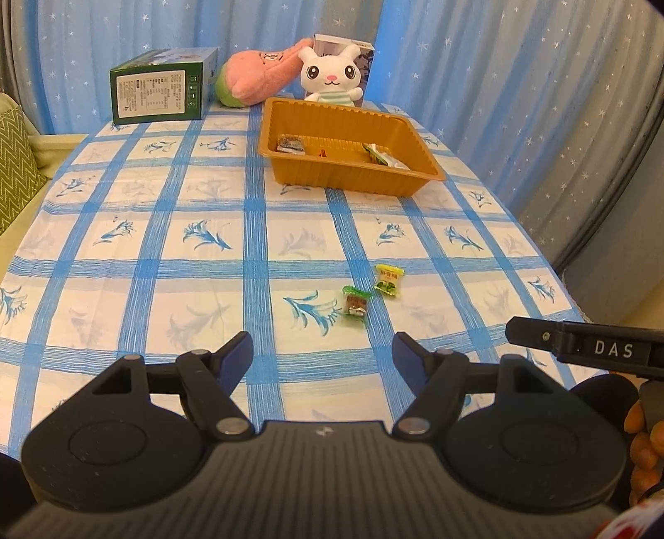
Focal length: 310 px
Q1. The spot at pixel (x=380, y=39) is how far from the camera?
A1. 0.721 m

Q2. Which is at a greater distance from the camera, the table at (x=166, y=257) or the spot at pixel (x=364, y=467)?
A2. the table at (x=166, y=257)

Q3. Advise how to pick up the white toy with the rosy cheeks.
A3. Grip it gently around the body, without squeezing hard.

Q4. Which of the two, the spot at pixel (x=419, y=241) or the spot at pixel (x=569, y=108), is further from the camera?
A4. the spot at pixel (x=569, y=108)

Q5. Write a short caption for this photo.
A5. A black gripper reaches over a table with a checked cloth, small wrapped items, a basket and toys.

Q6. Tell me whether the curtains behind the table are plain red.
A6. No, they are blue and grey with small white stars.

